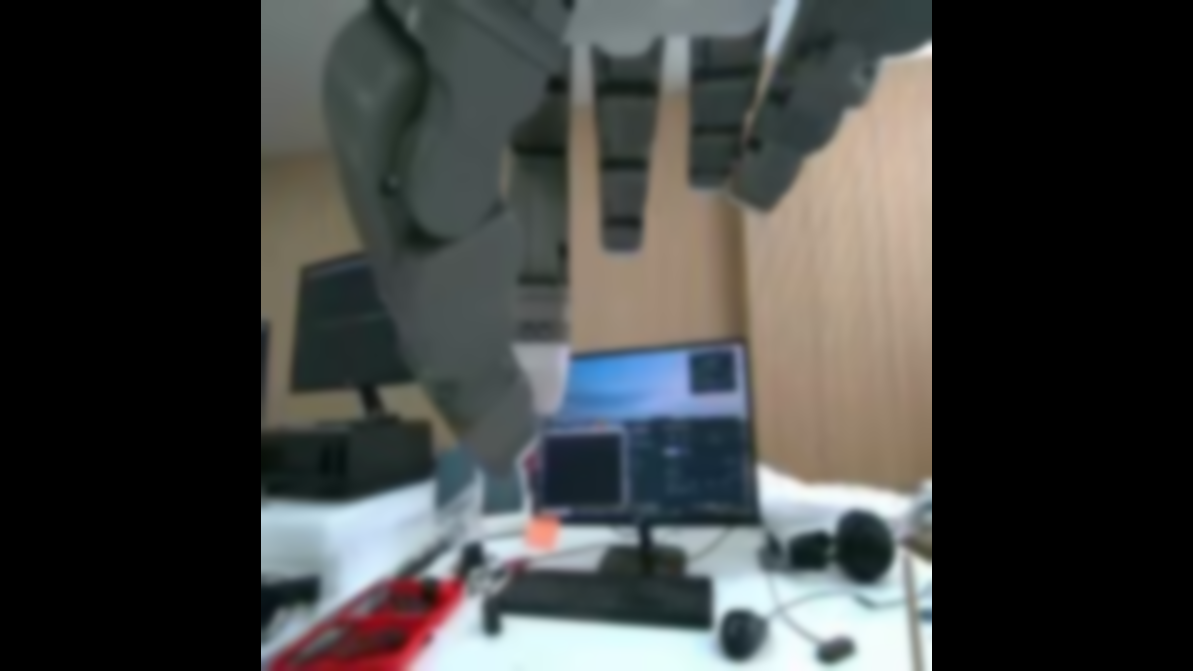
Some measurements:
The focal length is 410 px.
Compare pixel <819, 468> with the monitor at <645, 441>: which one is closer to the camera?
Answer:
The monitor at <645, 441>.
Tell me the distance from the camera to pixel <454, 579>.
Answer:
About 0.96 m.
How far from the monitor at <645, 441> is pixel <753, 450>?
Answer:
About 0.25 m.
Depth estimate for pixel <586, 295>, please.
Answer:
About 2.84 m.
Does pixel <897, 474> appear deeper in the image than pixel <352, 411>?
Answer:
Nope.
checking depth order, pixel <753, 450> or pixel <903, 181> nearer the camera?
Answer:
Pixel <753, 450>.
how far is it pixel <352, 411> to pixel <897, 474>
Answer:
About 3.47 m.
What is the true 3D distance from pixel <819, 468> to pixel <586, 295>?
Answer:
About 1.64 m.
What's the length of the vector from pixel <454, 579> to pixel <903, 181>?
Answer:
About 2.80 m.
